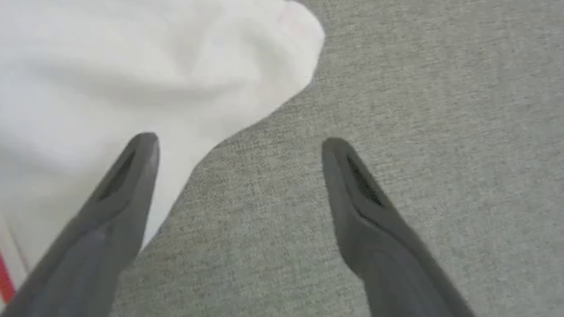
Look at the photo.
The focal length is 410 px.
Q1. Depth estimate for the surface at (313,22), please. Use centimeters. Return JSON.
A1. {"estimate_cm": 13.9}

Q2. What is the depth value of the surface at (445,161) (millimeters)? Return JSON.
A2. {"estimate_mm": 161}

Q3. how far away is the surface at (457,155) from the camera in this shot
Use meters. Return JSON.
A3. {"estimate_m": 0.163}

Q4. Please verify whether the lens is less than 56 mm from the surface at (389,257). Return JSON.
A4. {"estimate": false}

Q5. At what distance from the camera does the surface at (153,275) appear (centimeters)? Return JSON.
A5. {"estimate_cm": 12.7}

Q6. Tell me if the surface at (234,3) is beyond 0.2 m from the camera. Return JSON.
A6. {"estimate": false}

